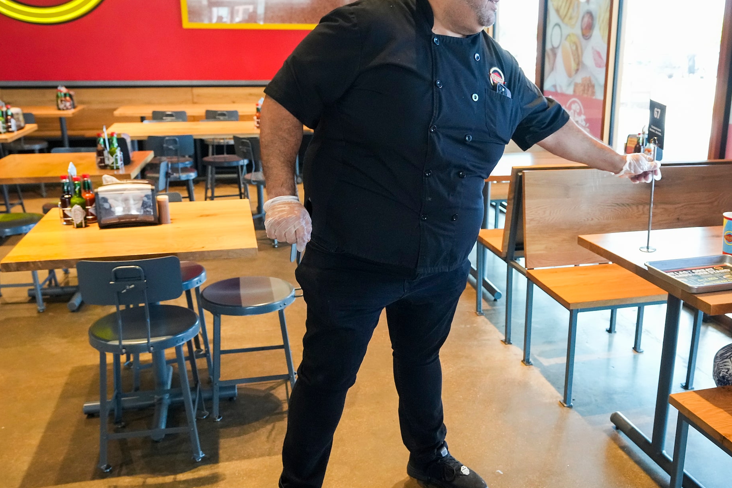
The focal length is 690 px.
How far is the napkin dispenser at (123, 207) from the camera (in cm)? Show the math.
Endpoints: (95, 205), (156, 205)
Physical span ~ 26.1 cm
Apparent span = 156 - 95 = 61 px
Depth = focal length * physical span / apparent span = 690 * 26.1 / 61 = 295.2 cm
